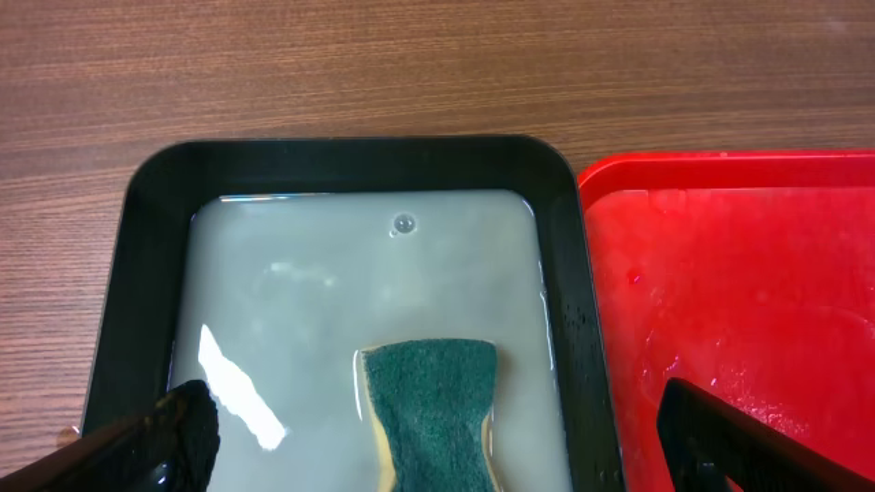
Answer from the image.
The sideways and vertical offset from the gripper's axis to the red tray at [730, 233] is 15.2 cm to the right and 2.2 cm down.
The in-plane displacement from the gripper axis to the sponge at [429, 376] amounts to 0.3 cm to the left and 5.1 cm down.
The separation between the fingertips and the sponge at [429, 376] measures 8.3 cm.
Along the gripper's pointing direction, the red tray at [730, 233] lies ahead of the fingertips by 13.8 cm.
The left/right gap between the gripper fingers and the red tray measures 15.2 cm to the right.
